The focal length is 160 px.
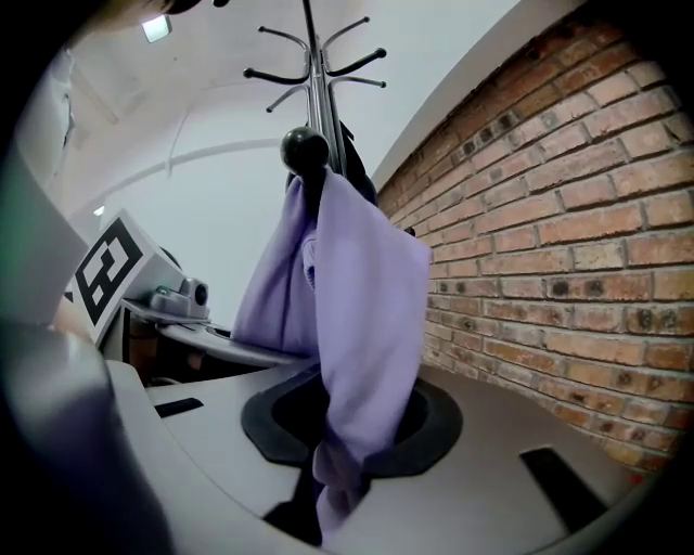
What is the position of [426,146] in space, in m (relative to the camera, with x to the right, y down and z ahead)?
(0.278, -0.484, 0.486)

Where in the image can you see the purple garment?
[352, 313]

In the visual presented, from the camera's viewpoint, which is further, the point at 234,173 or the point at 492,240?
the point at 234,173

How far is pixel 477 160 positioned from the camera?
1.078 feet

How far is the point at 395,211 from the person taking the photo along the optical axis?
2.563 ft

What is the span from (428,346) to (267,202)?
128.5 cm

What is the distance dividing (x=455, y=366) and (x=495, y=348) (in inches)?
7.45

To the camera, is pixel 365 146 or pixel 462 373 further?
pixel 365 146

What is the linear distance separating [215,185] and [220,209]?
0.717 ft

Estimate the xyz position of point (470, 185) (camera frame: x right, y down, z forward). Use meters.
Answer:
(0.340, -0.261, 0.376)

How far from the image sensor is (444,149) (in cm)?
42.1

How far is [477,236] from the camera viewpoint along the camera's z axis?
39.0 cm

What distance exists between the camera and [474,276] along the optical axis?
417 millimetres

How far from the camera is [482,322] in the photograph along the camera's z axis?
39.6 centimetres

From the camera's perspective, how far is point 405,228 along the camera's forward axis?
728mm

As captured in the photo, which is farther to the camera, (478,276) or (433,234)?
(433,234)

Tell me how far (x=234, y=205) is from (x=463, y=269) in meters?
1.34

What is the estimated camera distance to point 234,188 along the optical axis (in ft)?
3.09
